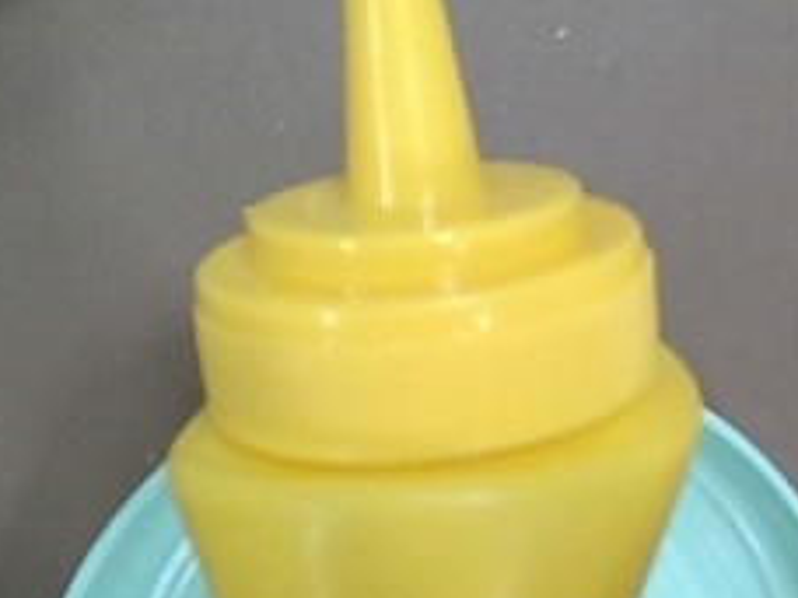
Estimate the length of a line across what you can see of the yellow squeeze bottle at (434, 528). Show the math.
Physical size ≈ 3.9 cm
Edges: (174, 453), (638, 588)
Apparent size = √((638 - 174)² + (588 - 453)²) = 483 px
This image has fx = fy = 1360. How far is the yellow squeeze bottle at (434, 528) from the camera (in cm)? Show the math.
Distance = focal length × physical size / apparent size = 1360 × 3.9 / 483 = 11.0 cm
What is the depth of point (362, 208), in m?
0.108
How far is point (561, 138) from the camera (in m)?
0.336
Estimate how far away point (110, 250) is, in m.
0.316
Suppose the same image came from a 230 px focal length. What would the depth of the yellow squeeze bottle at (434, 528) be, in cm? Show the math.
Distance = focal length × physical size / apparent size = 230 × 3.9 / 483 = 1.9 cm
